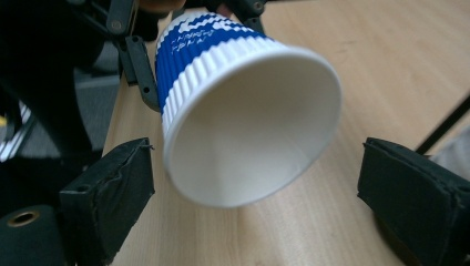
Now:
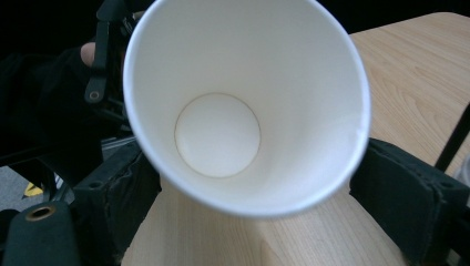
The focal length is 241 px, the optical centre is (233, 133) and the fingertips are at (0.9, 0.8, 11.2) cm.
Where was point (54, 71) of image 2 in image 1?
out of view
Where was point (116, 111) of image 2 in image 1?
[99, 19]
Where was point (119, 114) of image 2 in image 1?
[101, 24]
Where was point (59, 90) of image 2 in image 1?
out of view
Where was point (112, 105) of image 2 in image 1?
[94, 11]
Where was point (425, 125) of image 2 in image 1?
[416, 99]
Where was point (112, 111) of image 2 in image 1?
[94, 18]
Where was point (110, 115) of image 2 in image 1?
[91, 22]
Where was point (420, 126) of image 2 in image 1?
[412, 100]
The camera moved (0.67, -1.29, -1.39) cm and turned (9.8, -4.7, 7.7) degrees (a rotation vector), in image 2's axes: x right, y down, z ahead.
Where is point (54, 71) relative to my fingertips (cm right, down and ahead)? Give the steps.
In image 1: out of view, so can't triangulate
Estimated depth ≈ 26.3 cm
Right of the camera ≈ -19.7 cm
Down from the camera ≈ -6.9 cm
Offset = (right, down, depth) − fingertips = (-19.7, -6.9, 26.3) − (0.9, 0.8, 11.2) = (-20.6, -7.7, 15.1) cm
Would the fingertips close on that exact spot? no
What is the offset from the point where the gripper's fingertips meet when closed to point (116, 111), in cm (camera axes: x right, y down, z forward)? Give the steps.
In image 1: (99, 19)
Lens distortion: small
Without the rotation = (99, 19) rotated by (-9.8, 4.7, -7.7) degrees = (120, 85)
Disparity in y = 85 − 111 = -26 px
Pixels from centre = 85 − 133 = -48 px
Depth = (focal length × move down − pixels from centre × move ahead) ÷ disparity = (241 × (-1.29) − (-48) × (-1.39)) ÷ (-26) = (-310.89 − 66.72) ÷ (-26) = -377.61 ÷ (-26) = 14.5 cm
Right of the camera = (x − centre x) × depth ÷ focal length = (116 − 233) × 14.5 ÷ 241 = -7.0 cm
Down from the camera = (y − centre y) × depth ÷ focal length = (111 − 133) × 14.5 ÷ 241 = -1.3 cm
Offset = (right, down, depth) − fingertips = (-7.0, -1.3, 14.5) − (0.9, 0.8, 11.2) = (-7.9, -2.1, 3.3) cm
Would the fingertips close on that exact spot? no
